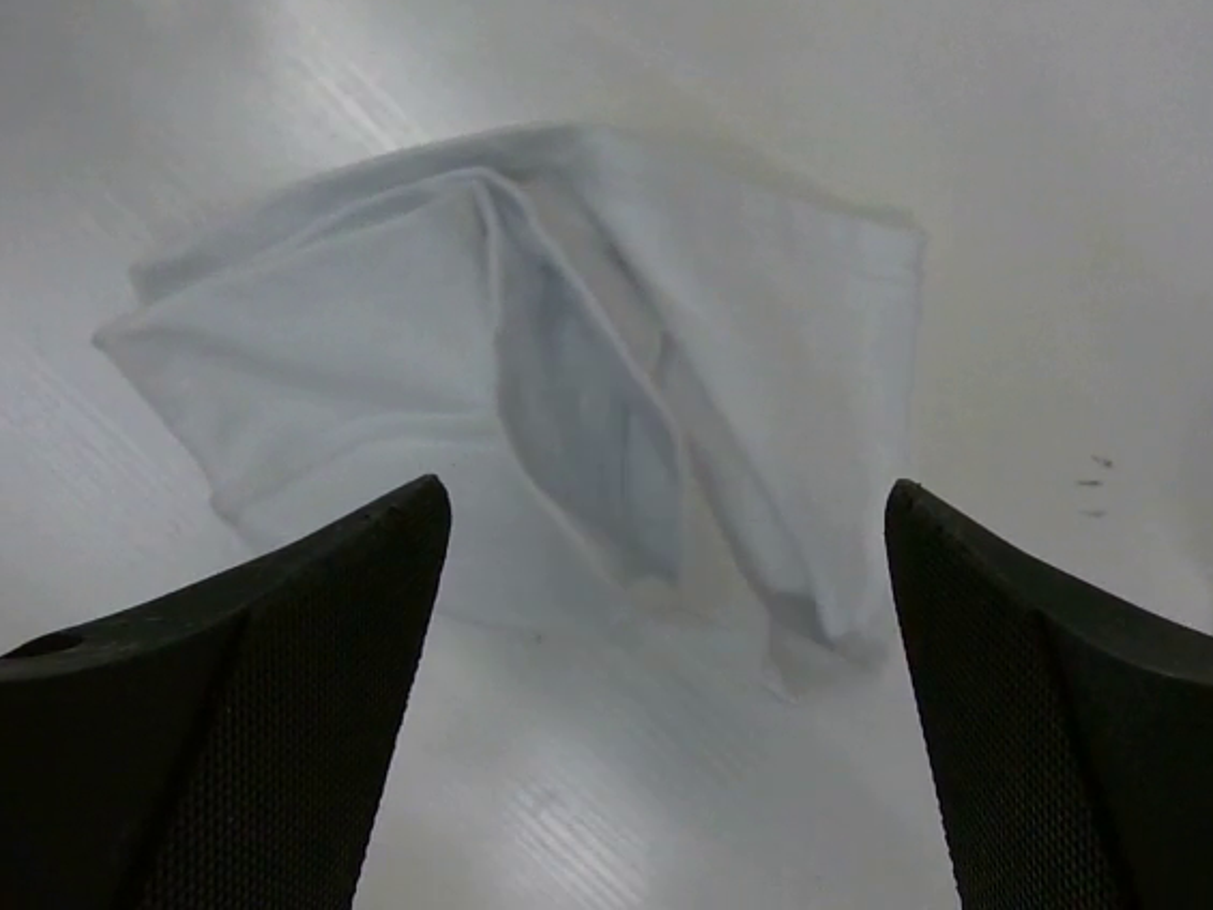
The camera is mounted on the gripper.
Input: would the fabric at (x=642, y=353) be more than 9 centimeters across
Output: yes
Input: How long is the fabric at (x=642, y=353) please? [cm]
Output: 29.3 centimeters
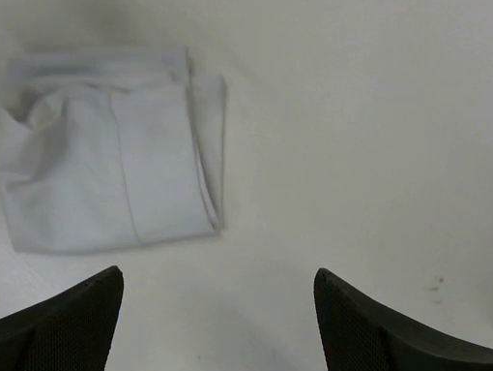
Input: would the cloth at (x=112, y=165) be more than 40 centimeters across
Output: no
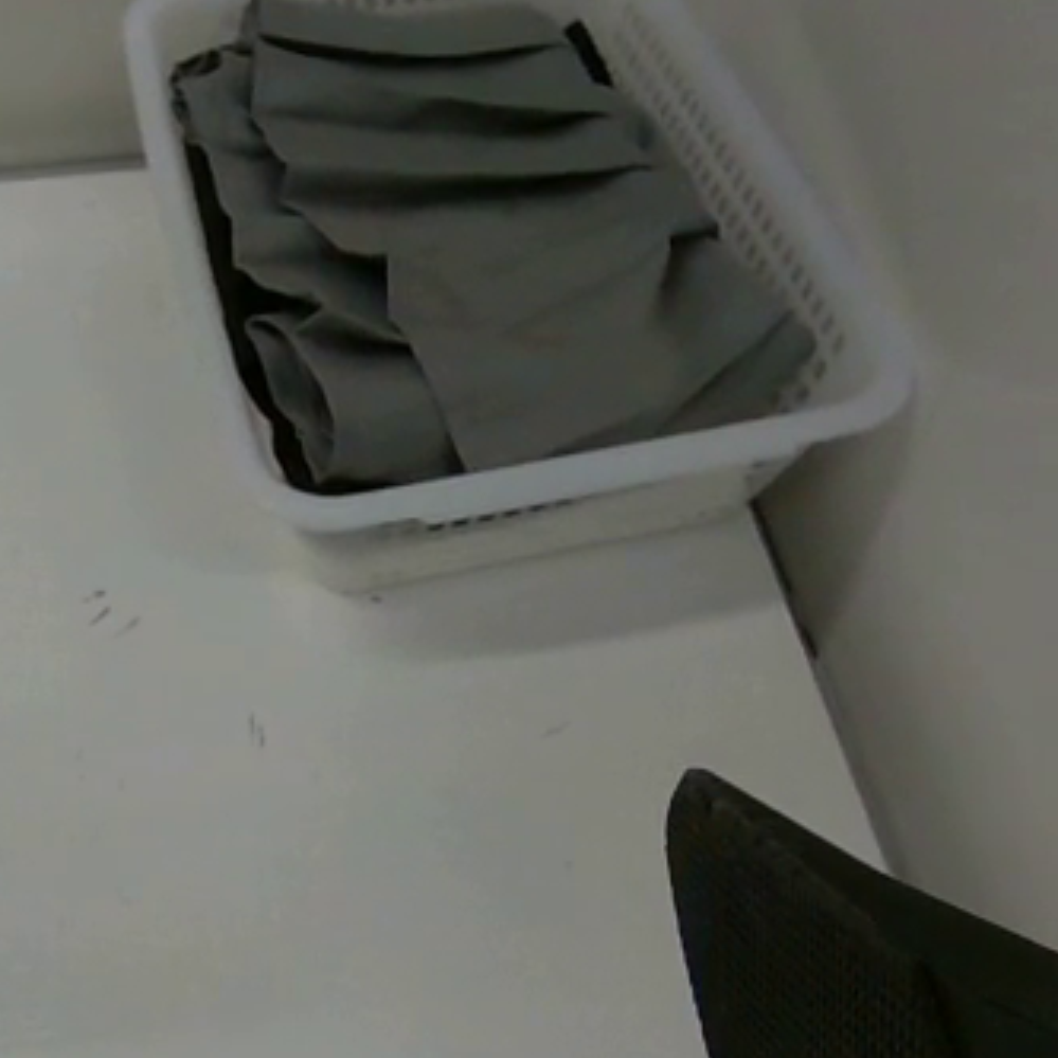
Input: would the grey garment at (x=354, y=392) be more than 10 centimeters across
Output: no
